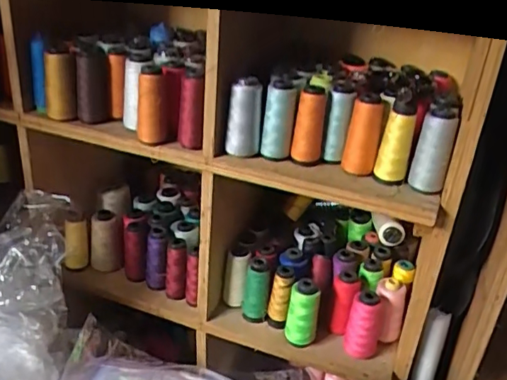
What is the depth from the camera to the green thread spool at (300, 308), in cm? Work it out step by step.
Edge pixels: (310, 278), (298, 347)
True size across the view ≈ 11.2 cm
Apparent size = sqrt((310 - 298)^2 + (347 - 278)^2) = 70 px
Focal length ≈ 520 px
Distance = focal length * true size / apparent size = 520 * 11.2 / 70 = 83.2 cm
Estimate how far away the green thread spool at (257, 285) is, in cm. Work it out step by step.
Edge pixels: (260, 257), (252, 322)
True size across the view ≈ 11.2 cm
Apparent size = sqrt((260 - 252)^2 + (322 - 257)^2) = 65 px
Distance = focal length * true size / apparent size = 520 * 11.2 / 65 = 89.6 cm
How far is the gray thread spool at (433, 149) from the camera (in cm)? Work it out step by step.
Edge pixels: (444, 106), (423, 192)
True size across the view ≈ 11.8 cm
Apparent size = sqrt((444 - 423)^2 + (192 - 106)^2) = 89 px
Distance = focal length * true size / apparent size = 520 * 11.8 / 89 = 68.9 cm
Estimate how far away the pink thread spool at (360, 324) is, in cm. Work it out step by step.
Edge pixels: (370, 291), (356, 358)
True size across the view ≈ 11.0 cm
Apparent size = sqrt((370 - 356)^2 + (358 - 291)^2) = 68 px
Distance = focal length * true size / apparent size = 520 * 11.0 / 68 = 84.1 cm
